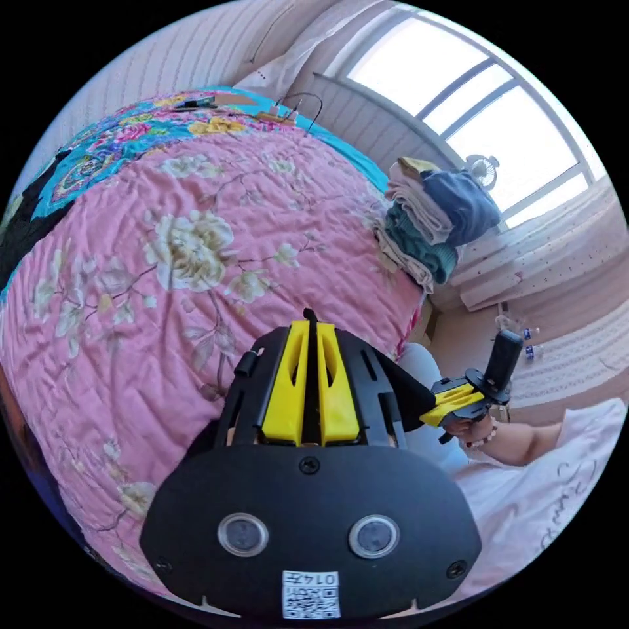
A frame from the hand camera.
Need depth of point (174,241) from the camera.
27.1 cm.
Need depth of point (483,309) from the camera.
124.4 cm.
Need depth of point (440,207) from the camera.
40.8 cm.
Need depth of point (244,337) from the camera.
28.7 cm.
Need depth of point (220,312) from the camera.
28.1 cm.
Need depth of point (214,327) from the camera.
27.0 cm.
